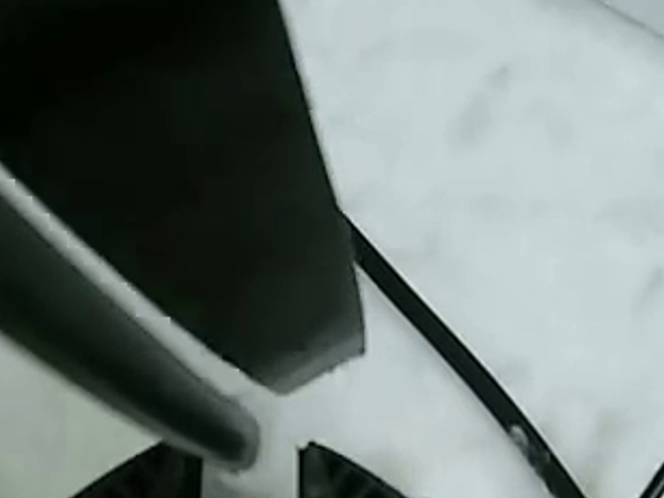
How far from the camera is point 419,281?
0.217 m

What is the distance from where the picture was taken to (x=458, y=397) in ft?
0.676

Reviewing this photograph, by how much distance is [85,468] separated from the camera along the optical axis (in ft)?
0.635

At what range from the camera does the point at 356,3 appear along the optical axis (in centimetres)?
24.8

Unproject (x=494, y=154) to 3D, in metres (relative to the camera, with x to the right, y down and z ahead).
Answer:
(0.038, -0.022, 0.233)

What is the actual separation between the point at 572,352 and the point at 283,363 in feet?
0.432

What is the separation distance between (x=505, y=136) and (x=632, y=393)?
0.220 feet

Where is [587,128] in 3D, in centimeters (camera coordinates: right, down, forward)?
(6.0, -2.8, 23.7)

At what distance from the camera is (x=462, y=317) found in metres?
0.214

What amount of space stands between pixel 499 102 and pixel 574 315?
0.184ft

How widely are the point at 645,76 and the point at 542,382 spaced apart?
8.4 centimetres

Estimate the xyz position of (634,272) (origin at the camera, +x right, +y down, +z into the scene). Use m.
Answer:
(0.068, 0.006, 0.222)

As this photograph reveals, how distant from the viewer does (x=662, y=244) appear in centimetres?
22.6

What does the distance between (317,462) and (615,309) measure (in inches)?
4.32

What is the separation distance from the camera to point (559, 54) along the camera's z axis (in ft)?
0.807

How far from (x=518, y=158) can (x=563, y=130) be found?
0.014 m

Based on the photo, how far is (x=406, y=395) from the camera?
205 millimetres

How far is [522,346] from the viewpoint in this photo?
21.2 cm
